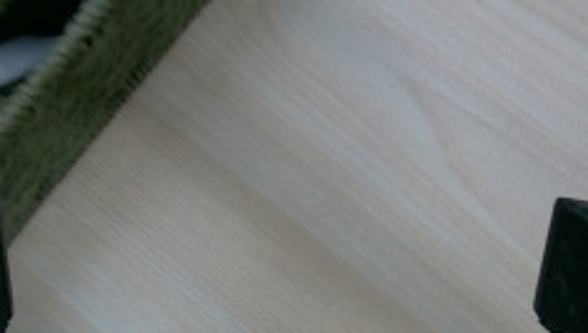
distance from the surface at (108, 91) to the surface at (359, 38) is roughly 9.9 cm
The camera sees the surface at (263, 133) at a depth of 21.5 cm.
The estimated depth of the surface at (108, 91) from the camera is 18.8 cm.
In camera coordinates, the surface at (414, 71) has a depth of 22.0 cm.
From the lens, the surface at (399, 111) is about 21.8 cm away.
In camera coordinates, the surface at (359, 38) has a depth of 22.0 cm.
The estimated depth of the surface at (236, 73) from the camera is 21.7 cm.
